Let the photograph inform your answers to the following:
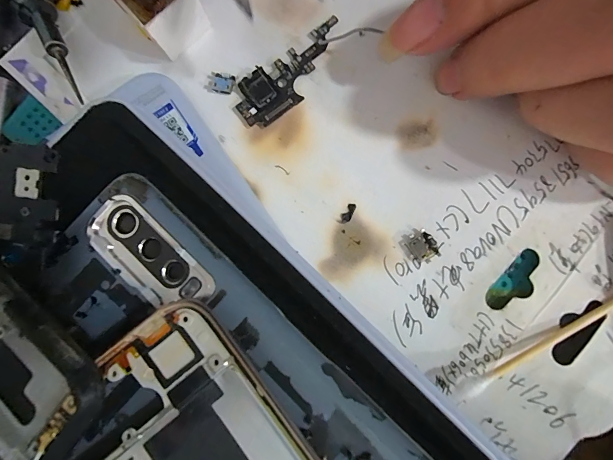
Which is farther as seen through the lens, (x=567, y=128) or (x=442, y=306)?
(x=442, y=306)

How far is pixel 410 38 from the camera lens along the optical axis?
9.0cm

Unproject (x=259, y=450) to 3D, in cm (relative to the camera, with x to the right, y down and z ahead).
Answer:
(-1.2, 5.5, 8.0)

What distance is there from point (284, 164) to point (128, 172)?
4.9cm

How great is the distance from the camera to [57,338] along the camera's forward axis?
0.07 m

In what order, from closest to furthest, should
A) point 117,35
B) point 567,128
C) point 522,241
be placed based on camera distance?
point 567,128
point 522,241
point 117,35

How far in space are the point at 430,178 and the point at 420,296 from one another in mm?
38

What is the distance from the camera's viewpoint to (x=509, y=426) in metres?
0.09

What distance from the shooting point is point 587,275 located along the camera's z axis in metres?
0.10

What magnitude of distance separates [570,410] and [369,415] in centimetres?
5.9

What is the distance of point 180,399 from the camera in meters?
0.08

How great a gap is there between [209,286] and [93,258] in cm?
3.6

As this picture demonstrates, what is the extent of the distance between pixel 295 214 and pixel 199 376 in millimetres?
56

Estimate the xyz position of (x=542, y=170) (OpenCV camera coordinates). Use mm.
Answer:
(76, -19, 103)

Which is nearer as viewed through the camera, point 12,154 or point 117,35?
point 12,154

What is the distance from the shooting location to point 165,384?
0.273ft

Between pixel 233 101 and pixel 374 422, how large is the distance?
111 mm

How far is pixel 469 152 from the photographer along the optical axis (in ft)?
0.35

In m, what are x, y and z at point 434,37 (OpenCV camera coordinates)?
(0.035, -0.053, 0.087)

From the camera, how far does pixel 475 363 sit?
9.7 centimetres

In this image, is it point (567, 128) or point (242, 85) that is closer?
point (567, 128)

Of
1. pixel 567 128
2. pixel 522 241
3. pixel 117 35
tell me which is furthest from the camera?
pixel 117 35

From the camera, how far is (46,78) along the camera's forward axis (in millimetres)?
122
